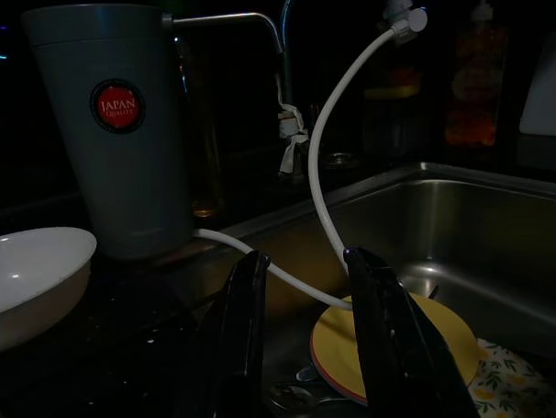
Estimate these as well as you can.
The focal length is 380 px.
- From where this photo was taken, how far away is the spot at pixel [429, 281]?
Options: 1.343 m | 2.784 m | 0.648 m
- 0.648 m
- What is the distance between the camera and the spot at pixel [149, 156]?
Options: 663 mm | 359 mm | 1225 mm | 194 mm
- 359 mm
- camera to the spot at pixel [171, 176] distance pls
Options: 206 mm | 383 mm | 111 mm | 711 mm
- 383 mm
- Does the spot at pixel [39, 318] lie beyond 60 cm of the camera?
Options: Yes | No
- No
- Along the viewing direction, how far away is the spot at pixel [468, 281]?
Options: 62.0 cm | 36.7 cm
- 62.0 cm
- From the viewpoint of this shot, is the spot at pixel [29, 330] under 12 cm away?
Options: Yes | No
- No
